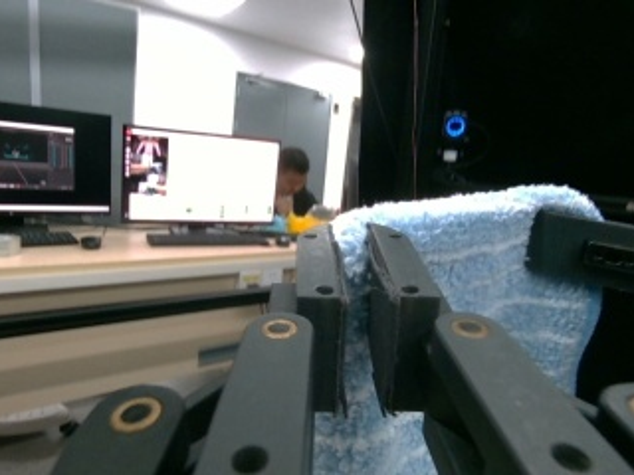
Quick one: depth of pixel column 575, row 317? No need to be exact. Write numbers in words.
=> eighteen centimetres
Estimate how far from the lens pixel column 187, row 64 is. No need to be exact. Write numbers in words.
=> four hundred centimetres
So how far away from us is pixel column 28, row 454 in this picture? No need to be exact. Write numbers in words.
=> one hundred forty-one centimetres
Which would the camera see as farther away: pixel column 460, row 222 or pixel column 246, row 280?
=> pixel column 246, row 280
camera to pixel column 220, row 48 distance pls
No need to be exact. Write numbers in words.
=> four hundred sixteen centimetres
I need to know if pixel column 207, row 365 is closer than 70 centimetres to the camera. (Y/N)
=> N
Determine the distance from pixel column 207, row 365 to pixel column 220, row 48. No need to be exact. Write numbers in words.
=> three hundred fifty-eight centimetres
